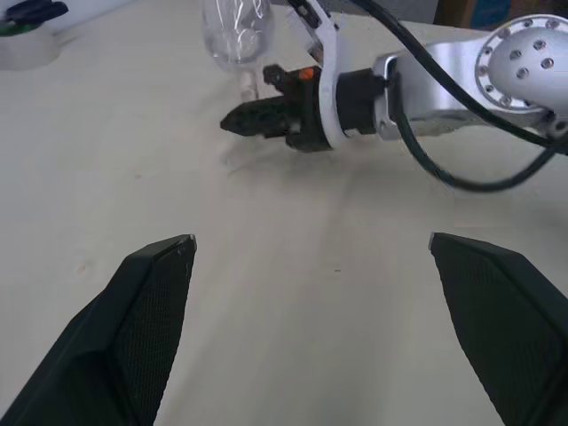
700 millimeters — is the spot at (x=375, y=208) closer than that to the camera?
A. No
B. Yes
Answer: B. Yes
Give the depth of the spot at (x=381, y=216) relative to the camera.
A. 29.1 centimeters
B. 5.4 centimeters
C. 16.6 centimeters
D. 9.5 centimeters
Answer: A. 29.1 centimeters
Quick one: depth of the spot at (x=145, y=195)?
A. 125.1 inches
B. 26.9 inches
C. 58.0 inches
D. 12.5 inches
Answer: D. 12.5 inches
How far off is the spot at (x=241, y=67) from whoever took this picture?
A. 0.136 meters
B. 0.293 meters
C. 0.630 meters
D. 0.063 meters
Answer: B. 0.293 meters
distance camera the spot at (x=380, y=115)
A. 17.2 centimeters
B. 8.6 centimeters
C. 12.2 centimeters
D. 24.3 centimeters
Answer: D. 24.3 centimeters
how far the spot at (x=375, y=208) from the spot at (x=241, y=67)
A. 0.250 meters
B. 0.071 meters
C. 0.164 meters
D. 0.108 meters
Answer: C. 0.164 meters
